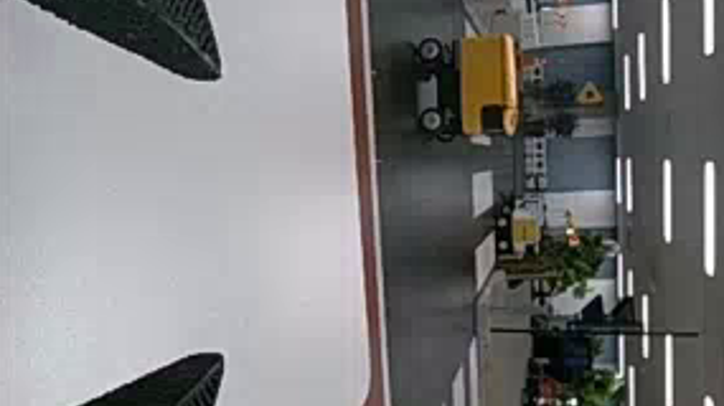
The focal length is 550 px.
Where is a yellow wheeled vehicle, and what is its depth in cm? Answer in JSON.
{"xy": [466, 69], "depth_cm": 416.0}
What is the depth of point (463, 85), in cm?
416.5
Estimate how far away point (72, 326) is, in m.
0.286
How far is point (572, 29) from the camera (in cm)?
1200.0
